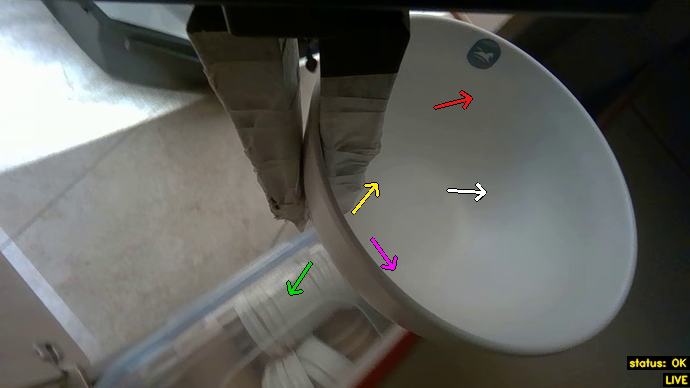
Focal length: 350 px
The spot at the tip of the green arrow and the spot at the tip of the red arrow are 280 mm apart.
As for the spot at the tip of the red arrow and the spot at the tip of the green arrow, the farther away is the spot at the tip of the green arrow.
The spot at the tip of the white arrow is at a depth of 130 mm.
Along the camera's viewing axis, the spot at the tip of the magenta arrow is 111 mm out.
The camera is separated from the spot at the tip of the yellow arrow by 126 mm.
